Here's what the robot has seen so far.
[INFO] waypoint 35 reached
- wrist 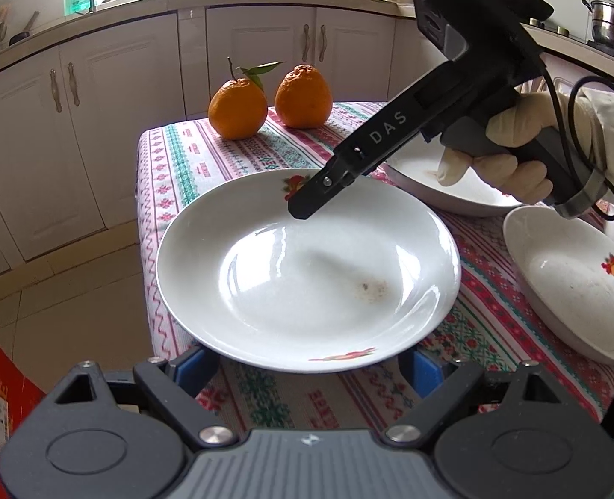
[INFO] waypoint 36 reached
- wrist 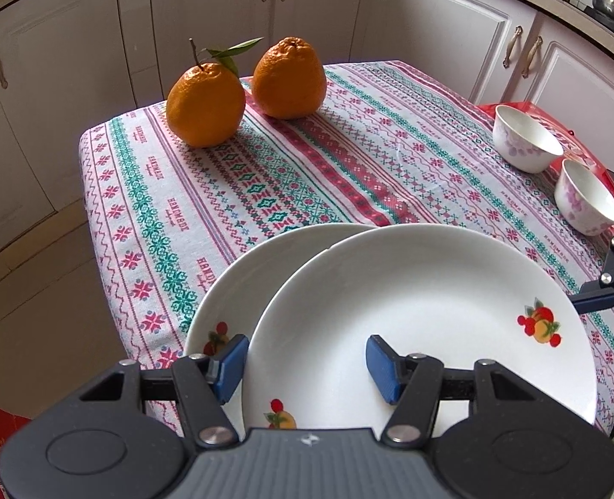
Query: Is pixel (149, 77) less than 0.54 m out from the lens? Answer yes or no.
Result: no
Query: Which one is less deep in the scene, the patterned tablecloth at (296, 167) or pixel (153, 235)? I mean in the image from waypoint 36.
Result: pixel (153, 235)
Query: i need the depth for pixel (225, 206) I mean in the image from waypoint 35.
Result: about 0.210 m
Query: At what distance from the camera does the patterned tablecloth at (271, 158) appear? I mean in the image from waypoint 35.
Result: about 0.347 m
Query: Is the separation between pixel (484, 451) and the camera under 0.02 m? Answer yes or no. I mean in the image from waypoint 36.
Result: no
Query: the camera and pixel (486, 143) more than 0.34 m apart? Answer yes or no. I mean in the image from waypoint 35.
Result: no
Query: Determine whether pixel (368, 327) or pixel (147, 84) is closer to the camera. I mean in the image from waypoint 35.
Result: pixel (368, 327)
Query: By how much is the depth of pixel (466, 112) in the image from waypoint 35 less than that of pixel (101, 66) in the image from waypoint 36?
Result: 0.443 m
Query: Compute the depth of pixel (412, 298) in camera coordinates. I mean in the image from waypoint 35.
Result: about 0.168 m
